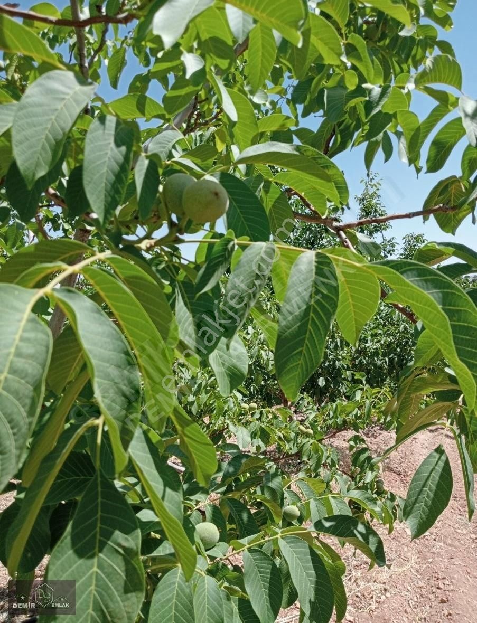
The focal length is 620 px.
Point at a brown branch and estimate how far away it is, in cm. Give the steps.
Position in the image: (371, 220)
Edge pixels: (297, 220), (457, 208)
Apparent span = sqrt((457 - 297)**2 + (220 - 208)**2) = 160 px
Physical span ~ 24.7 cm
Distance = focal length * physical span / apparent span = 620 * 24.7 / 160 = 95.7 cm
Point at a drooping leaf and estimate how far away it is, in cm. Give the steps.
Position in the image: (106, 367)
Edge pixels: (75, 290), (127, 461)
Apparent span = sqrt((127 - 75)**2 + (461 - 290)**2) = 179 px
Physical span ~ 12.2 cm
Distance = focal length * physical span / apparent span = 620 * 12.2 / 179 = 42.3 cm
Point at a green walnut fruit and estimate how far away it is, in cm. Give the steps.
Position in the image: (205, 201)
Edge pixels: (183, 207), (228, 196)
Apparent span = sqrt((228 - 183)**2 + (207 - 196)**2) = 46 px
Physical span ~ 4.2 cm
Distance = focal length * physical span / apparent span = 620 * 4.2 / 46 = 56.6 cm
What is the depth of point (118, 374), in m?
0.424
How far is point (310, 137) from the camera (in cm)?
93.9
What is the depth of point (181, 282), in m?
0.630
